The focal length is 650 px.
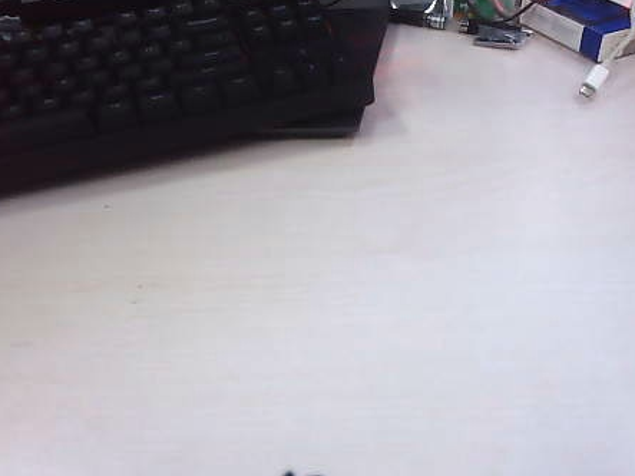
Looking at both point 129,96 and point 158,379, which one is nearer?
point 158,379

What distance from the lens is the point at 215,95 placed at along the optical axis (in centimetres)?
37.7

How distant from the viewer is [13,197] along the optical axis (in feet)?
1.254

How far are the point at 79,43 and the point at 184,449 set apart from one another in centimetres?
28.6

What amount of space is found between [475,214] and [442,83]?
158 mm

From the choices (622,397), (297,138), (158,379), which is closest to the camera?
(622,397)

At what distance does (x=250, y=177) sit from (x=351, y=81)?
0.282 feet

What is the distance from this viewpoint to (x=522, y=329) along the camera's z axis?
0.896 ft

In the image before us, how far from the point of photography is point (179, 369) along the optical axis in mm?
273

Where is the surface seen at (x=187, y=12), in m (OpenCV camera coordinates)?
(-0.088, -0.153, 0.448)

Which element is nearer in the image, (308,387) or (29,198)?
(308,387)

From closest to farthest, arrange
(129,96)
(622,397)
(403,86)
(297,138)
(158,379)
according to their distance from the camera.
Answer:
(622,397) < (158,379) < (129,96) < (297,138) < (403,86)

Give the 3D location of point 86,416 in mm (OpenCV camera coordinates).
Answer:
(-88, 68, 258)

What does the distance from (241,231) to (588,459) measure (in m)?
0.196

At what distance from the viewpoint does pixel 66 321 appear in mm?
300

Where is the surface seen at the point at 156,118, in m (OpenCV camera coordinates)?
(-0.090, -0.067, 0.373)

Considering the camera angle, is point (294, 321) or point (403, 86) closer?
point (294, 321)

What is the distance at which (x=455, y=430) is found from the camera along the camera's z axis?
237mm

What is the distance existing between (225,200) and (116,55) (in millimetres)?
122

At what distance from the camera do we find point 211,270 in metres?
0.320

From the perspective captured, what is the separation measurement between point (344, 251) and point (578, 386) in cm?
12.6

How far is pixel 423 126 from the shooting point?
1.362ft

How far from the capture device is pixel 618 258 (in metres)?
0.302
